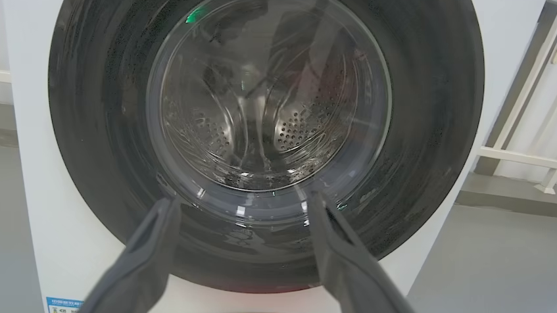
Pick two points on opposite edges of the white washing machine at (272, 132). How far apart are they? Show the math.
Actual size: about 57.1 cm
Edges: (18, 132), (486, 132)
Size in the image = 486 - 18 = 468 px
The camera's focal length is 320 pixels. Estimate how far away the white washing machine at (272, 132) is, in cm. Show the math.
Depth = focal length * actual size / size in the image = 320 * 57.1 / 468 = 39.0 cm
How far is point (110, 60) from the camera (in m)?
0.323
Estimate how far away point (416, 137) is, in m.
0.362
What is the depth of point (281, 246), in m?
0.416
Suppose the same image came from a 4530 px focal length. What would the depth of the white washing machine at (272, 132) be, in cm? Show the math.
Depth = focal length * actual size / size in the image = 4530 * 57.1 / 468 = 552.7 cm
